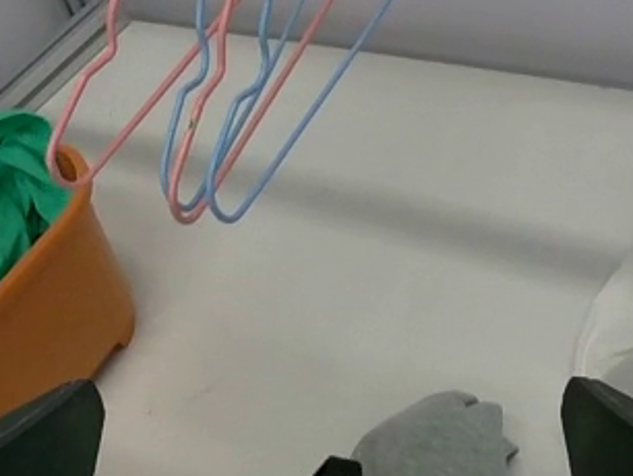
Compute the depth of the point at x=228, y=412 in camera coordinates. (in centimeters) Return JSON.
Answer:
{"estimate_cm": 64.5}
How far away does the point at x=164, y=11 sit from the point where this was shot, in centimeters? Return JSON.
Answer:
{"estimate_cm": 110.8}
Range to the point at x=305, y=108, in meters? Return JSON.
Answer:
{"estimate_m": 0.907}
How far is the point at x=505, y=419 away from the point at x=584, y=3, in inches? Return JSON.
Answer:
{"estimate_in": 17.5}
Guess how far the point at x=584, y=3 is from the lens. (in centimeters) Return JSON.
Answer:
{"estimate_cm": 81.1}
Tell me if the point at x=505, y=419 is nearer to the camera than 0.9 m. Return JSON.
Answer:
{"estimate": true}
